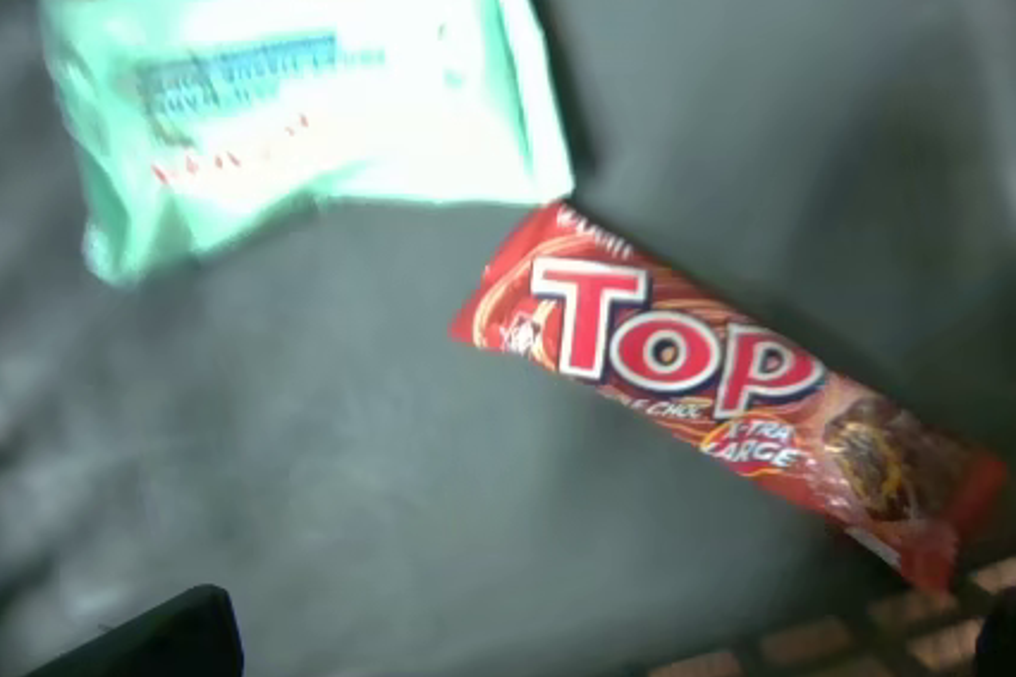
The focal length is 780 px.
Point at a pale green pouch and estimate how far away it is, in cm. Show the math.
Pixel: (290, 77)
Opposite edges: (73, 134), (542, 44)
Span in pixels = sqrt((542 - 73)^2 + (134 - 44)^2) = 478 px
True span ≈ 12.5 cm
Depth = focal length * true span / span in pixels = 780 * 12.5 / 478 = 20.4 cm
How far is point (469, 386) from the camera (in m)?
0.24
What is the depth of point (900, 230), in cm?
25.8
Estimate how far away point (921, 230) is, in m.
0.26
